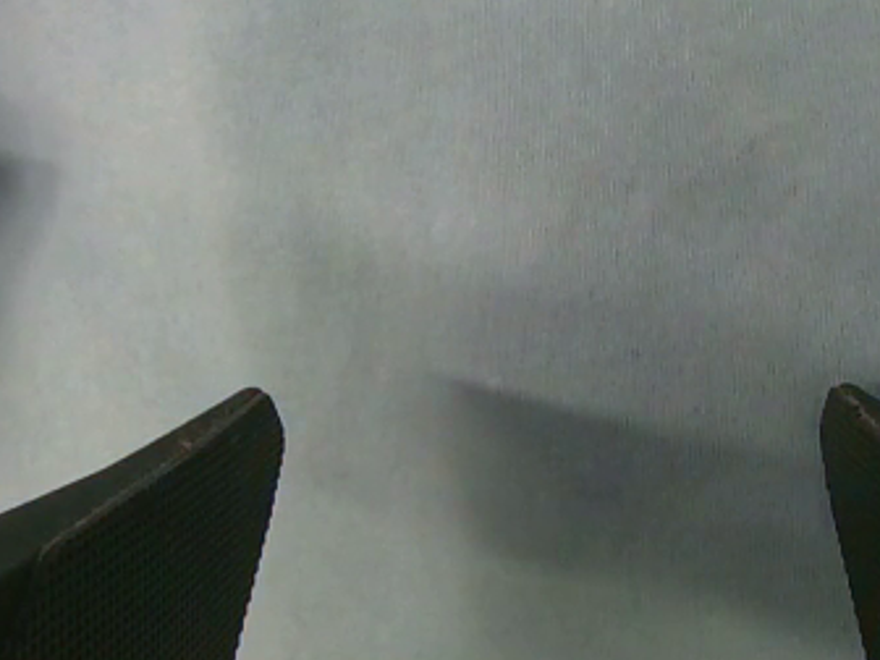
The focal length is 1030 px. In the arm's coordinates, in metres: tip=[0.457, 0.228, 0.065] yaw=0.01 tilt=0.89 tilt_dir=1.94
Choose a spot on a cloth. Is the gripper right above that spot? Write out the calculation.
Cloth: pixel (546, 58)
Going straight down, the gripper lands at: (591, 392)
Offset right in the picture ≈ -0.004 m
Offset up in the picture ≈ 0.052 m
Picture right, in the arm's axes = (cos(yaw), sin(yaw)) = (cos(0.01), sin(0.01)) = (1.000, 0.010)
Picture up, in the arm's axes = (-sin(yaw), cos(yaw)) = (-0.010, 1.000)
Move = offset right * picture right + offset up * picture up = -0.004 * (1.000, 0.010) + 0.052 * (-0.010, 1.000) = (-0.005, 0.052) m
Goal = tip + move = (0.457, 0.228) + (-0.005, 0.052) = (0.452, 0.280) m
Distance to move = sqrt((-0.005)^2 + 0.052^2) = 0.052 m
Lined up (within 0.02 m)? 0.052 >= 0.02, so no
